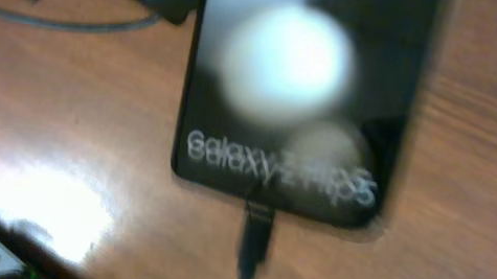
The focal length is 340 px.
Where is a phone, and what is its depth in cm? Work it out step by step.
Pixel: (309, 56)
Edges: (191, 52), (409, 113)
Span in pixels = √((409 - 191)² + (113 - 52)²) = 226 px
Actual span ≈ 6.8 cm
Distance from the camera = focal length · actual span / span in pixels = 340 · 6.8 / 226 = 10.2 cm
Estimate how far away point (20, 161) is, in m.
0.429
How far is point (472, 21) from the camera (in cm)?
29.7
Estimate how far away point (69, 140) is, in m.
0.410
